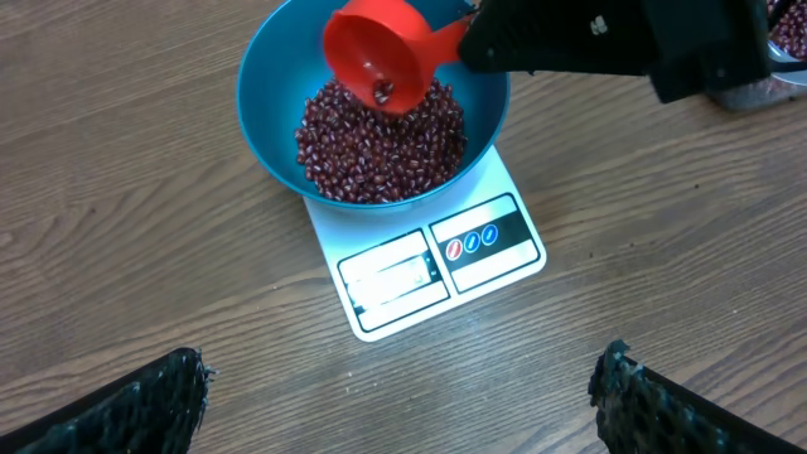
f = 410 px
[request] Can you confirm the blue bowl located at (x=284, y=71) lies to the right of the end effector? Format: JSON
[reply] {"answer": false}
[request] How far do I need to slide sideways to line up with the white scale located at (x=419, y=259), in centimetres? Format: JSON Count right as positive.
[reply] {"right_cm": 1}
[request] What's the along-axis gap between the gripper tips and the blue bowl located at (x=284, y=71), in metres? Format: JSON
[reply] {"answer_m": 0.24}
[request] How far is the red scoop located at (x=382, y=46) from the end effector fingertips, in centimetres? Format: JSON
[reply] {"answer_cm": 17}
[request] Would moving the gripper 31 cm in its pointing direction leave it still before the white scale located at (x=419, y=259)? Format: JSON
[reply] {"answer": false}
